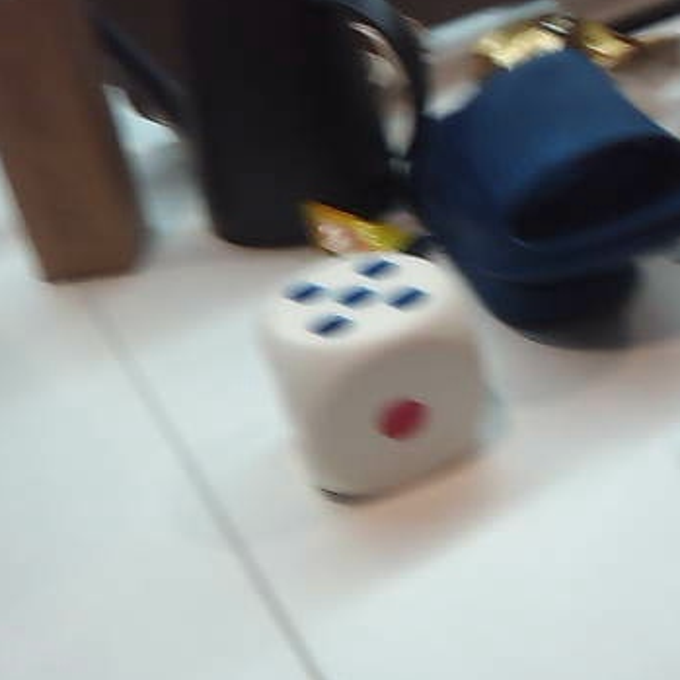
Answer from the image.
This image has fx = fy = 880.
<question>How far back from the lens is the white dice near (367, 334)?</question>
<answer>The depth is 34.7 centimeters.</answer>
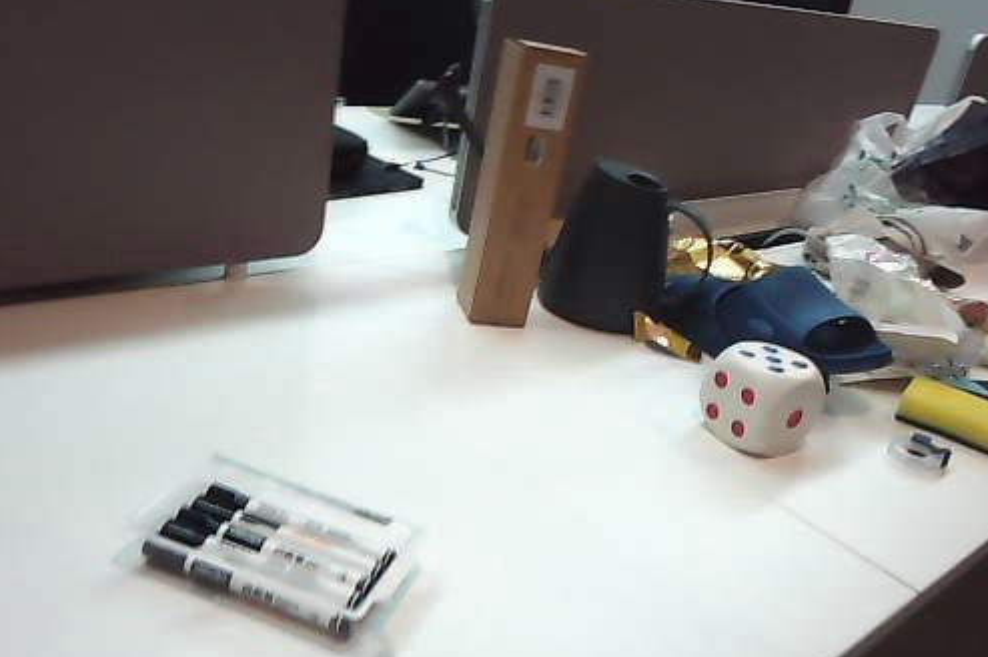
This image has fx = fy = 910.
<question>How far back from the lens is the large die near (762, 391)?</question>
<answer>The depth is 80.6 centimeters.</answer>
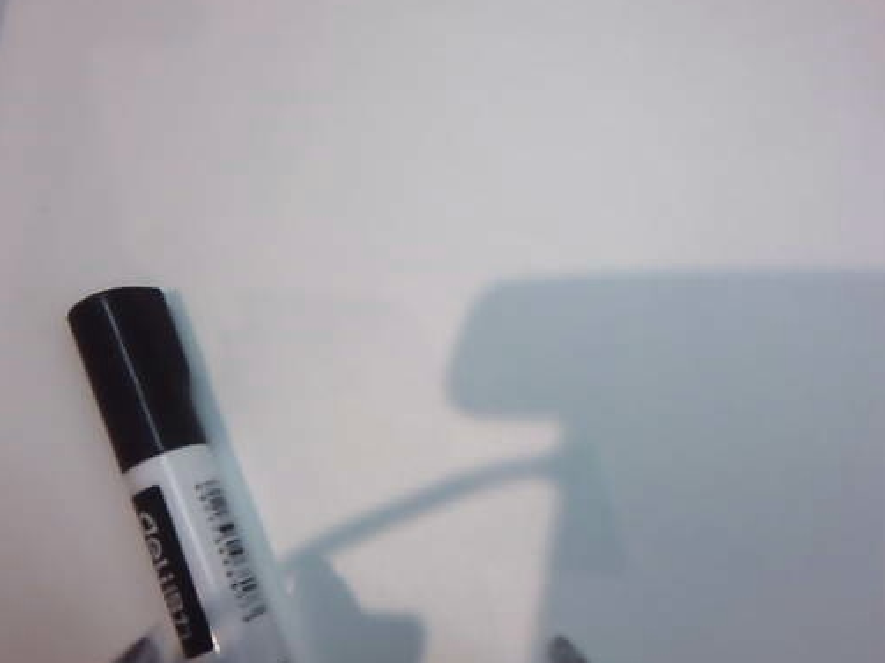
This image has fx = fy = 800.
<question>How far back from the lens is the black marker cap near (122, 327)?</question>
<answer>The depth is 13.8 centimeters.</answer>
